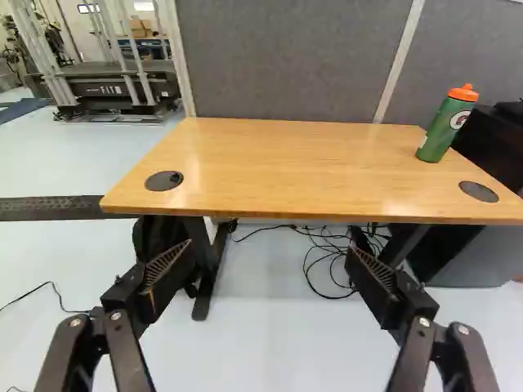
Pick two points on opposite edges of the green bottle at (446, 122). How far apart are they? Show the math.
Physical span ~ 7.2 cm
Endpoints: (435, 116), (458, 129)
Span in pixels = sqrt((458 - 435)**2 + (129 - 116)**2) = 26 px
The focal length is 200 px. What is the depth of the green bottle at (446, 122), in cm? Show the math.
Distance = focal length * physical span / span in pixels = 200 * 7.2 / 26 = 55.4 cm
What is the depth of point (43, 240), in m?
1.167
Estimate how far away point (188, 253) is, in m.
0.172
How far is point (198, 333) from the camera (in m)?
0.824
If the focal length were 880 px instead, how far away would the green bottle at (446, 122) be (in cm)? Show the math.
Distance = focal length * physical span / span in pixels = 880 * 7.2 / 26 = 243.7 cm
